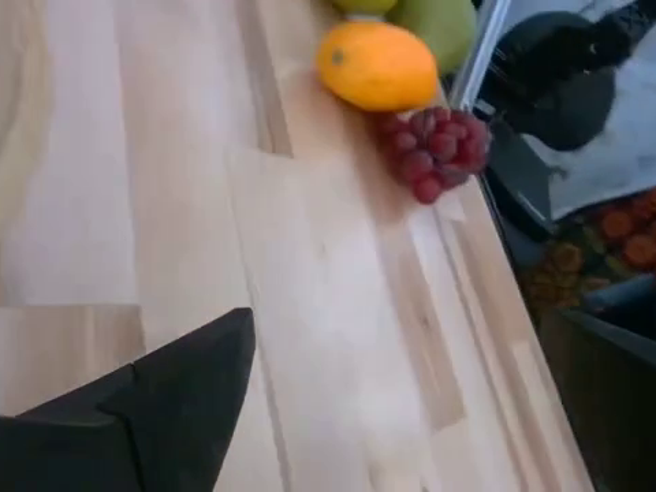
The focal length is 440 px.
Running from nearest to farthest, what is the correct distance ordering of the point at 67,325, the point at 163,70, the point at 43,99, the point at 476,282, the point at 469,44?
1. the point at 67,325
2. the point at 43,99
3. the point at 163,70
4. the point at 476,282
5. the point at 469,44

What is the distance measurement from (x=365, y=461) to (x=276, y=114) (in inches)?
7.28

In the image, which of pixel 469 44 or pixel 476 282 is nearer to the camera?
pixel 476 282

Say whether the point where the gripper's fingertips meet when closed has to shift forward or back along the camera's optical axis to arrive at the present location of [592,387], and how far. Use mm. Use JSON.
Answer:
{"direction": "back", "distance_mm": 26}

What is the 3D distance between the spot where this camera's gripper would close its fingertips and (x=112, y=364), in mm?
93

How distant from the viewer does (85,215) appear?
15.7 cm

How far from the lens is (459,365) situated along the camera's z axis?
0.889 ft

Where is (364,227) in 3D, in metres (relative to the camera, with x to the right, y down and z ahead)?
(0.022, -0.011, 0.263)

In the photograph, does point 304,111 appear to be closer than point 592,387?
No

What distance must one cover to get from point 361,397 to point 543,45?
57.3 centimetres

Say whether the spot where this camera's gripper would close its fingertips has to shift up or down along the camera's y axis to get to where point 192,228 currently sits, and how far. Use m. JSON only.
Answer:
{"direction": "up", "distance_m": 0.027}

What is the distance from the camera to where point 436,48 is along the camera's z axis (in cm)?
35.4

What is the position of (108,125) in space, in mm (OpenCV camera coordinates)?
(-85, -47, 178)

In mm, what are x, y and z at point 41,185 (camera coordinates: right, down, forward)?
(-94, -20, 152)

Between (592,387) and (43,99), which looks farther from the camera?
(43,99)

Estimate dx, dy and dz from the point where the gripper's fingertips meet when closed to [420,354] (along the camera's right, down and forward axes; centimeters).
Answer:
(3.5, 4.2, 14.1)

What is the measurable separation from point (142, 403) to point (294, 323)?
135 millimetres

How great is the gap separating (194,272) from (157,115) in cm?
7.3

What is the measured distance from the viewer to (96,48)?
189mm

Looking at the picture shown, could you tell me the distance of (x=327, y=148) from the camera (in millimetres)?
272

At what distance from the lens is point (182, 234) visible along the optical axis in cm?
18.0

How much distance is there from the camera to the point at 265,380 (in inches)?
6.93

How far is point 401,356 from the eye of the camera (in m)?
0.24

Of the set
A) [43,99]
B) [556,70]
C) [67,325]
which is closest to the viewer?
[67,325]

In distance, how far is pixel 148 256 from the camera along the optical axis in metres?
0.17

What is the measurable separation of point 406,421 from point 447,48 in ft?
0.97

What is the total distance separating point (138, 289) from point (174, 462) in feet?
0.32
